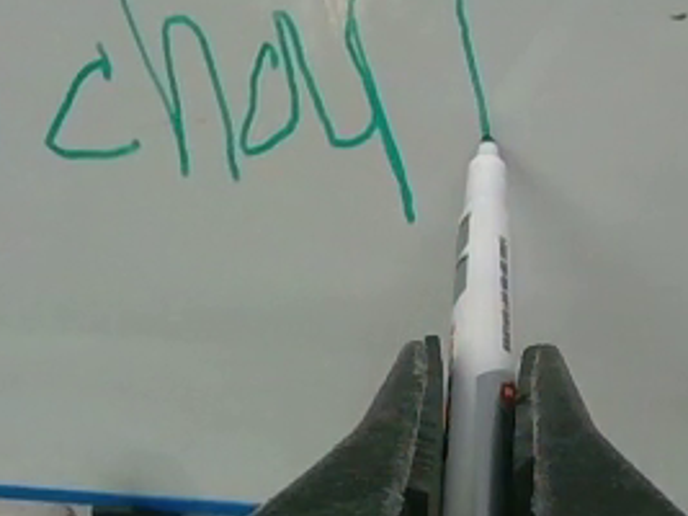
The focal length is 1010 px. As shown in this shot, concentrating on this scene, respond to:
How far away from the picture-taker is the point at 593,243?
22.2cm

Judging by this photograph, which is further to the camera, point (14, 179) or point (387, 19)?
point (14, 179)

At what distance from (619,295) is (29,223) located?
146 mm

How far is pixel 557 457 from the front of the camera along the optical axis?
0.096 meters

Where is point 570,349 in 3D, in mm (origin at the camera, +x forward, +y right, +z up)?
(244, 56, -23)

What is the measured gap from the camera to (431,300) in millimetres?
247

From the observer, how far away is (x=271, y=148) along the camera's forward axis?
232mm

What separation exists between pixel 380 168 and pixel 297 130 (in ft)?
0.065

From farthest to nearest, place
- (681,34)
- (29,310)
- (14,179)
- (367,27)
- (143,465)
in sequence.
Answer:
(143,465) → (29,310) → (14,179) → (367,27) → (681,34)

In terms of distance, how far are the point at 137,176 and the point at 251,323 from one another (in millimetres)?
48

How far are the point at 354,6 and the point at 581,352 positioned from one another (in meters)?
0.100

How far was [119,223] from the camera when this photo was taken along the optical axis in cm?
26.0

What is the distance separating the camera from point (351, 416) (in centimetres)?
28.2

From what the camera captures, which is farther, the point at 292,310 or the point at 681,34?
the point at 292,310

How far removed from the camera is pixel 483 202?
0.186 m

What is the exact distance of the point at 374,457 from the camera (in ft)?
0.335

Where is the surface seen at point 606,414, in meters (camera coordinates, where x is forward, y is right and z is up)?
(0.253, 0.067, -0.040)

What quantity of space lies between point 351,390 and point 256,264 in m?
0.045

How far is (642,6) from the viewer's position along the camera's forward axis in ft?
0.607

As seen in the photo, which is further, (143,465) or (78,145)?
(143,465)

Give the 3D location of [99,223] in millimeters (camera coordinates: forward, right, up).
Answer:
(261, -58, 9)

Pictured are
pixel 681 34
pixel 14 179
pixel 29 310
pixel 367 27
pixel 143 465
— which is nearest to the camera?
pixel 681 34

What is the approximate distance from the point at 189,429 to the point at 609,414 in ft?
0.400
